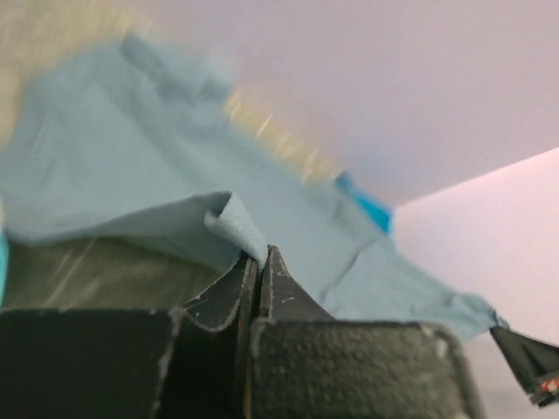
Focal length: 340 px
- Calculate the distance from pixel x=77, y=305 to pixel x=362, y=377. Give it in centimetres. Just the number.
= 42.0
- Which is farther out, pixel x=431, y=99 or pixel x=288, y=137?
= pixel x=288, y=137
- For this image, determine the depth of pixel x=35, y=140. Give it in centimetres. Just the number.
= 40.1
